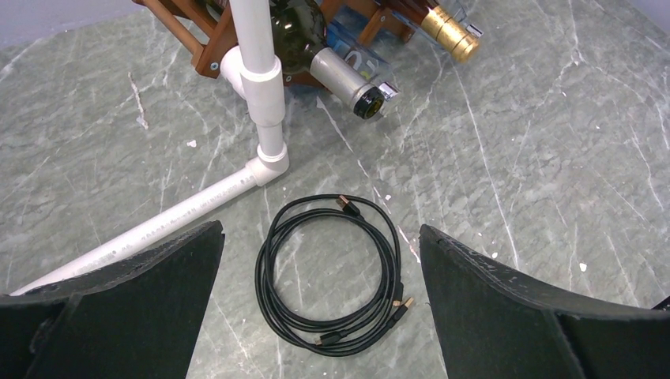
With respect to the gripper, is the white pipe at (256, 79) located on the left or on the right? left
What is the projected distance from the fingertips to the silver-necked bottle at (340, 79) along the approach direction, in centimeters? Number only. 17.9
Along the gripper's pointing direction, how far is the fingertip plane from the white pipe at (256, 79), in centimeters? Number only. 15.6
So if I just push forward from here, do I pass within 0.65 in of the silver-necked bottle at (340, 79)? Nope.
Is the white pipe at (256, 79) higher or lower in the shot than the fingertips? Higher.
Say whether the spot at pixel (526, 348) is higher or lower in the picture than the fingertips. Lower.
